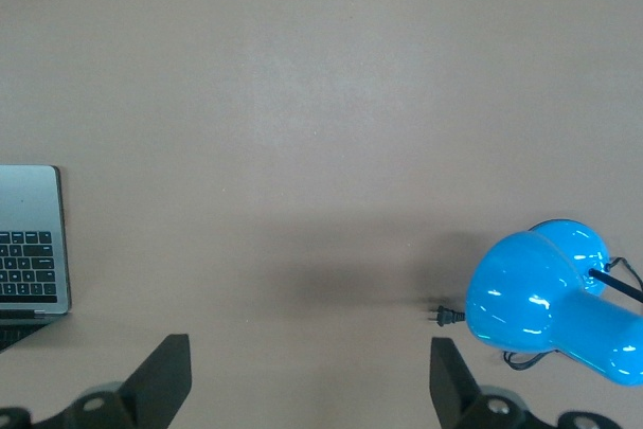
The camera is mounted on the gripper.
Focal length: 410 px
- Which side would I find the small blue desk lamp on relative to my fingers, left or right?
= right
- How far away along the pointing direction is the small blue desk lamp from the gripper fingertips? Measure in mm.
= 172
